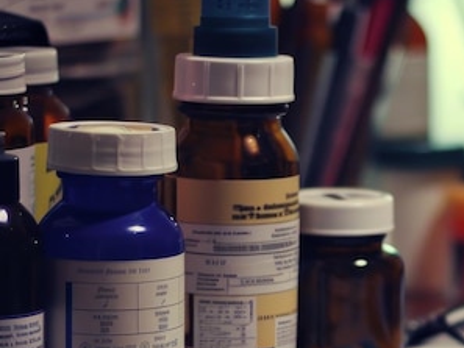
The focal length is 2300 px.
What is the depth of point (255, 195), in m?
0.87
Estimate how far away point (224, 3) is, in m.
0.87
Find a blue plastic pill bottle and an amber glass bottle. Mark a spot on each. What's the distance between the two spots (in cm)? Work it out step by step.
Blue plastic pill bottle: pixel (113, 300), depth ≈ 79.1 cm
Amber glass bottle: pixel (42, 120), depth ≈ 87.7 cm
Difference across the image ≈ 8.0 cm
Depth difference = 87.7 - 79.1 = 8.6 cm
Straight-line distance = √(difference across the image² + depth difference²) = √(8.0² + 8.6²) = 11.7 cm
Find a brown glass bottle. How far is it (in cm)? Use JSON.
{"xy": [239, 230], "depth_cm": 86.9}
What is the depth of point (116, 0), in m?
1.03
